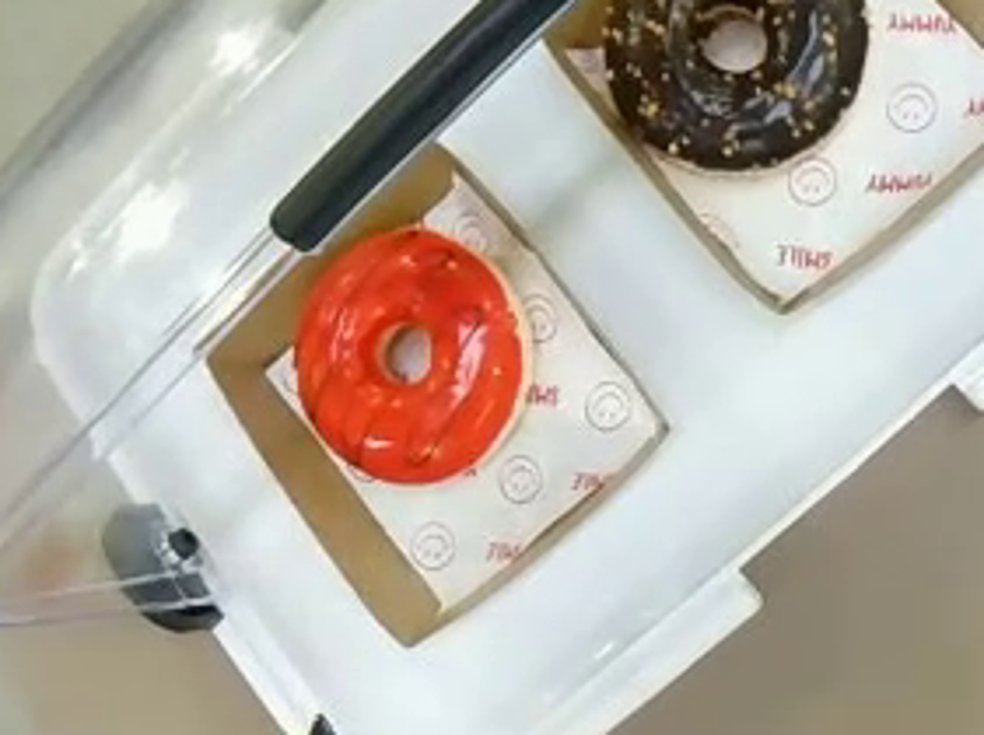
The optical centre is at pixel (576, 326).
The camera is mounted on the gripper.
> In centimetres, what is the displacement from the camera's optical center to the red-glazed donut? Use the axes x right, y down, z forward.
(-5.3, 3.8, 45.5)
